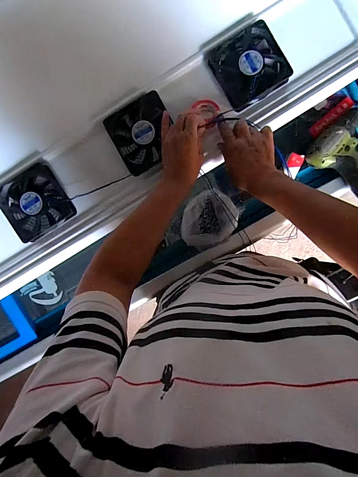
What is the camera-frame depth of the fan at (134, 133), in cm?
51.9
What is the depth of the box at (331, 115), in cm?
54.9
